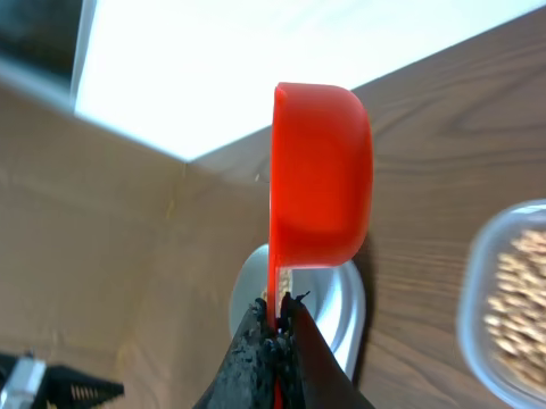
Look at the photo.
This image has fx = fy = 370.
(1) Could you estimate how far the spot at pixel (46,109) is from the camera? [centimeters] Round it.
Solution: About 96 cm.
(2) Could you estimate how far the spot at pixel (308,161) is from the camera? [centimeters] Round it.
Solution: About 9 cm.
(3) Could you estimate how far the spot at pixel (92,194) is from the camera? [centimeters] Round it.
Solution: About 102 cm.
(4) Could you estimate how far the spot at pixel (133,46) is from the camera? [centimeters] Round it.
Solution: About 58 cm.
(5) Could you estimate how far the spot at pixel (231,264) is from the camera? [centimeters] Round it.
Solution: About 67 cm.
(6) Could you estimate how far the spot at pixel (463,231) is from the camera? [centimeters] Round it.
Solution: About 32 cm.
